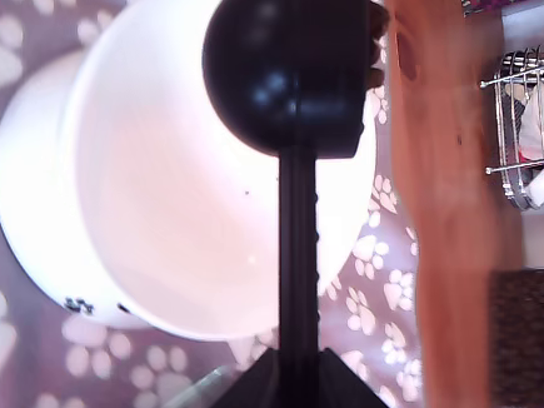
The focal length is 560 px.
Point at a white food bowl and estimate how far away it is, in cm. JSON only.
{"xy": [138, 213], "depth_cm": 20.3}
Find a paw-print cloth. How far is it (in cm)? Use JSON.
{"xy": [8, 386], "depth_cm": 20.5}
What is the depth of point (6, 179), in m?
0.202
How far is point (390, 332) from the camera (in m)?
0.396
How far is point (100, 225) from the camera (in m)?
0.179
